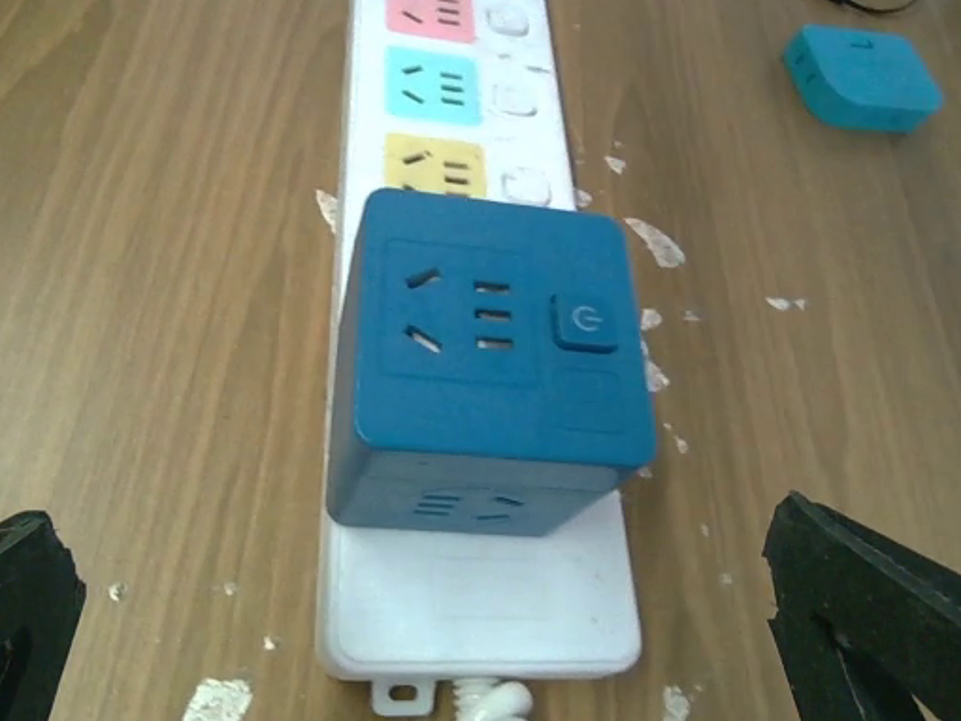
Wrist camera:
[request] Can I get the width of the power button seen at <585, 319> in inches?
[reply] 0.5 inches.
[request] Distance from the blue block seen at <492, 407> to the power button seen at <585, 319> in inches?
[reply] 1.1 inches.
